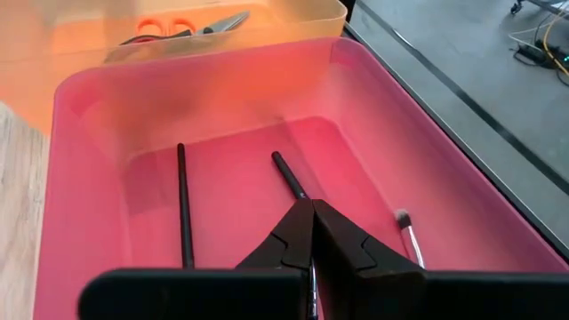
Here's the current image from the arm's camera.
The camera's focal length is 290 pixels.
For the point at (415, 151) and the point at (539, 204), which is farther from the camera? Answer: point at (539, 204)
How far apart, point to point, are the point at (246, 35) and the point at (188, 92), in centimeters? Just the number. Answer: 5.6
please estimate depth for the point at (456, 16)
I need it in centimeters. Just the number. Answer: 227.7
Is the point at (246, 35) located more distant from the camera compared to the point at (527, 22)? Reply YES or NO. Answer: NO
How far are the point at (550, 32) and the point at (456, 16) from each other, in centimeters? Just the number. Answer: 68.8
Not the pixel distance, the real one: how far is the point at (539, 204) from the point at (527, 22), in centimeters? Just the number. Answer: 192.7
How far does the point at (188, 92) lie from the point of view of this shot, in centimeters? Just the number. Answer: 18.5
